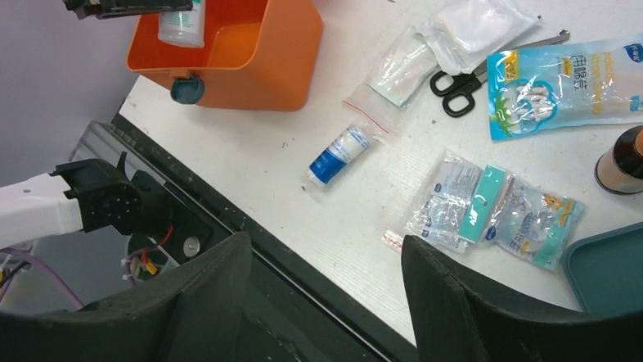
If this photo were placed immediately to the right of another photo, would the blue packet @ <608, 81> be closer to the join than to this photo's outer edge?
No.
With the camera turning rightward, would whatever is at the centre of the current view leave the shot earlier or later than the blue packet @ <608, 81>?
Earlier.
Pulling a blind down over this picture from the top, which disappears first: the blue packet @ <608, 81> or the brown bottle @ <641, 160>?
The blue packet.
